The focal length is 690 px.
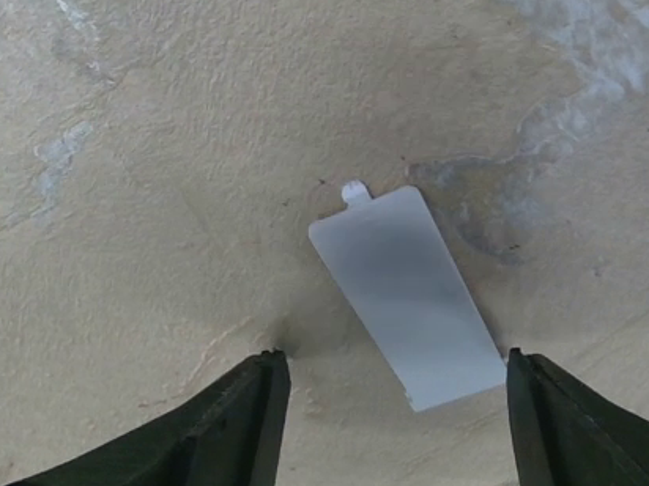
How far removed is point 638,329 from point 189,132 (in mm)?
110

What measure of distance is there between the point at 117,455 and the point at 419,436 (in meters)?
0.107

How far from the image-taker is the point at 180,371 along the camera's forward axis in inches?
6.54

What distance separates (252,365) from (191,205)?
1.32 inches

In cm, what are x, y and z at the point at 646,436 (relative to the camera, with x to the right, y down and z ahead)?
(4.3, 2.6, 8.6)

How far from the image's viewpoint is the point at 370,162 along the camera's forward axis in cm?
13.0

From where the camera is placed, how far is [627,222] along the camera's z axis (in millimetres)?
136

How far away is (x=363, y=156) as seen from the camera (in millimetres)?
129

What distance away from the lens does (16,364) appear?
165 mm

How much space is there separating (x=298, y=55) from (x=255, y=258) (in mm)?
45

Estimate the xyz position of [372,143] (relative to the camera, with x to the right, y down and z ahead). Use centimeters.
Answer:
(0.9, -1.9, 12.7)

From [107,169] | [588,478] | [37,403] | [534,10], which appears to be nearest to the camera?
[588,478]

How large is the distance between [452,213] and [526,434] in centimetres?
4.5

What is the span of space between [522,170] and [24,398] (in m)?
0.128

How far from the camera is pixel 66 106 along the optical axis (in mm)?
125

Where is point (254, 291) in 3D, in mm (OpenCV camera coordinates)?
(-15, 10, 150)

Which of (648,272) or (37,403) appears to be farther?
(37,403)

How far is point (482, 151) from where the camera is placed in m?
0.127

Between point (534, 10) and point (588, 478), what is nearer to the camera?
point (588, 478)

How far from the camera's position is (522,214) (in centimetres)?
13.6

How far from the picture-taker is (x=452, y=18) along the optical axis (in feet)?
0.368

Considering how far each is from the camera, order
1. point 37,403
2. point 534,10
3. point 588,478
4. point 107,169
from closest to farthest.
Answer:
point 588,478 → point 534,10 → point 107,169 → point 37,403

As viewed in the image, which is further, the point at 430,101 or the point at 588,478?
the point at 430,101
